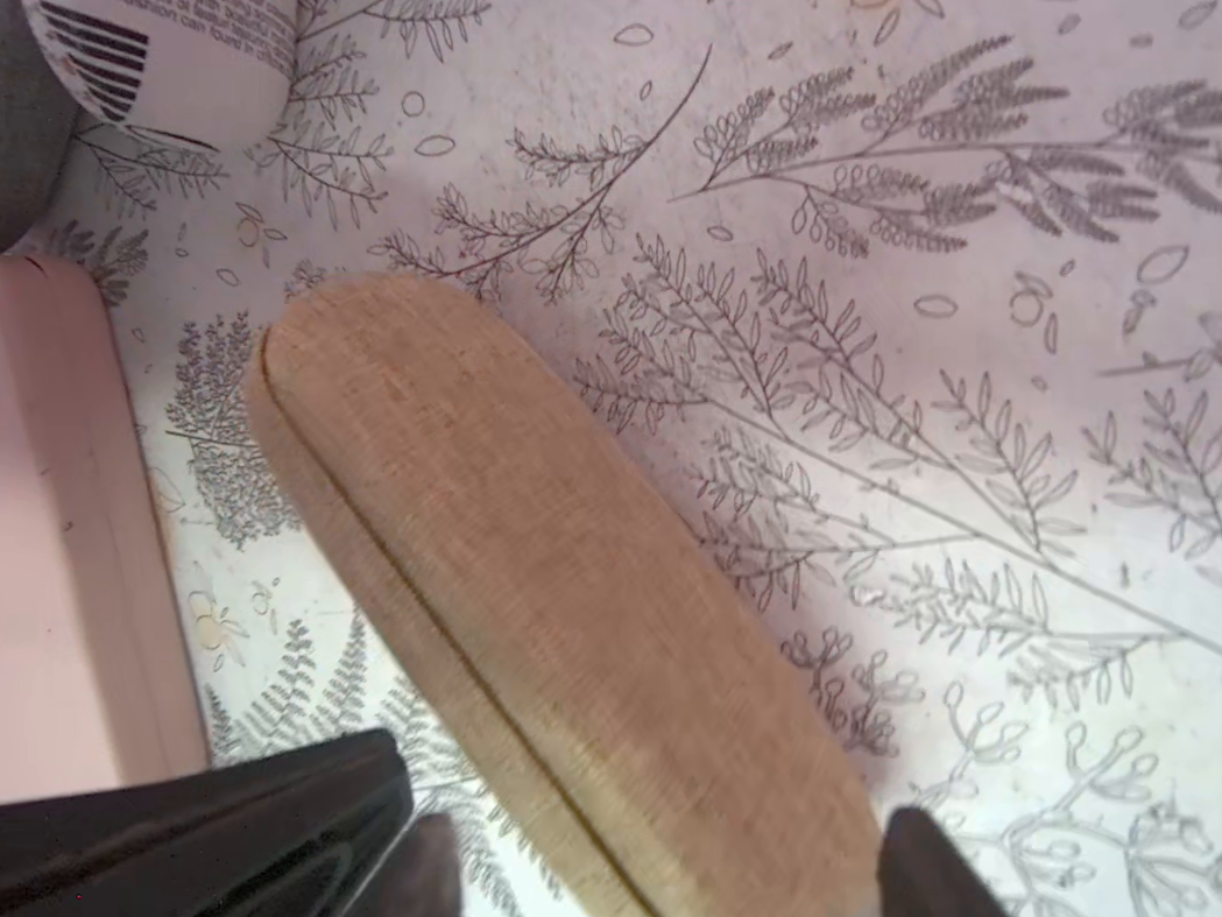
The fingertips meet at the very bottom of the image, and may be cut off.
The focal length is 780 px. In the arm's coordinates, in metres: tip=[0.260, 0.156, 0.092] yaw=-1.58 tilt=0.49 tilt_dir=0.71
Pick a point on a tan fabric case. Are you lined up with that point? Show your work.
Tan fabric case: at (627, 709)
Where the gripper would land: (768, 682)
Gap right in the picture ≈ -0.018 m
Gap up in the picture ≈ 0.003 m
Picture right, in the arm's axes = (cos(yaw), sin(yaw)) = (cos(-1.58), sin(-1.58)) = (-0.009, -1.000)
Picture up, in the arm's axes = (-sin(yaw), cos(yaw)) = (1.000, -0.009)
Move = gap right × picture right + gap up × picture up = -0.018 × (-0.009, -1.000) + 0.003 × (1.000, -0.009) = (0.003, 0.018) m
Target = tip + move = (0.260, 0.156) + (0.003, 0.018) = (0.263, 0.174) m
Length of the move = √(0.003² + 0.018²) = 0.018 m
Lined up (within 0.02 m)? 0.018 < 0.02, so yes
